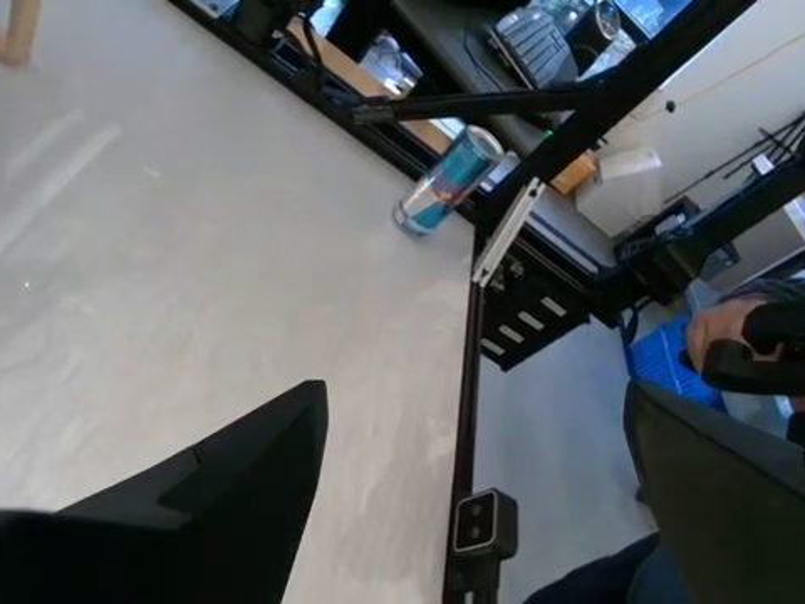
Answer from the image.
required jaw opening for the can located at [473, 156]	2 inches
